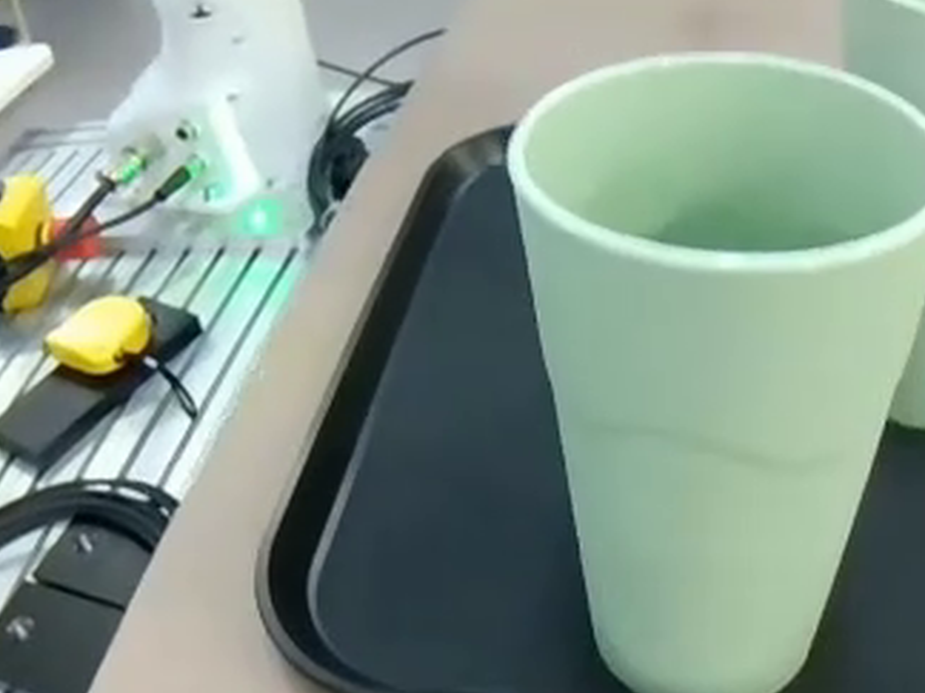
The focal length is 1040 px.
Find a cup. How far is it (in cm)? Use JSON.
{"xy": [735, 212], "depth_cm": 24.0}
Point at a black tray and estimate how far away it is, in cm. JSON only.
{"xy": [423, 588], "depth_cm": 32.1}
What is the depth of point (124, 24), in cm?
323.5
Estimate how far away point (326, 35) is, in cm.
286.3
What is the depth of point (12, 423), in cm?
60.6
